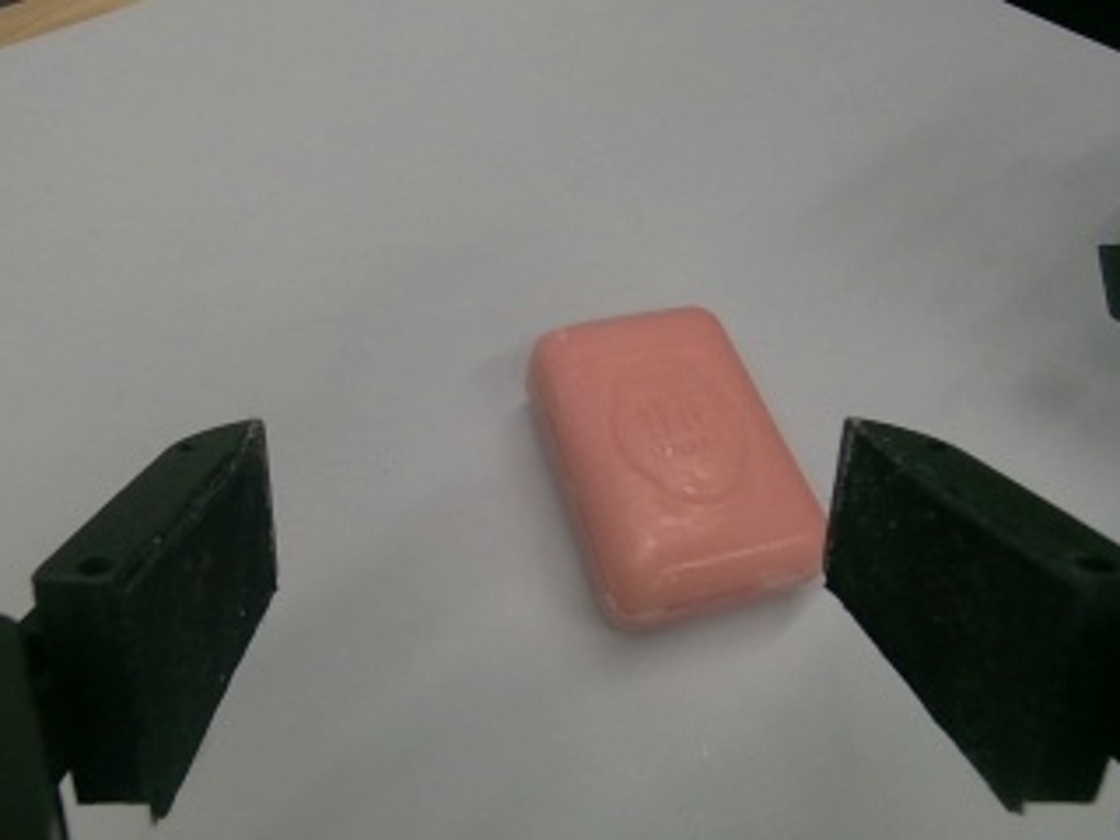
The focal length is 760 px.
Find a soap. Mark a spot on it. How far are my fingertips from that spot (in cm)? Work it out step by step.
Where the fingertips would meet: pixel (537, 470), depth ≈ 11.4 cm
Soap: pixel (677, 463), depth ≈ 17.6 cm
Forward = object depth − fingertip depth = 17.6 − 11.4 = 6.2 cm
Right of the fingertips ≈ 3.8 cm
Down from the fingertips ≈ 0.3 cm
Total distance = √(forward² + right² + down²) = √(6.2² + 3.8² + 0.3²) = 7.3 cm
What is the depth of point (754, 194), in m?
0.27
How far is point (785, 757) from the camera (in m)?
0.17
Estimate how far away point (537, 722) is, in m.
0.17
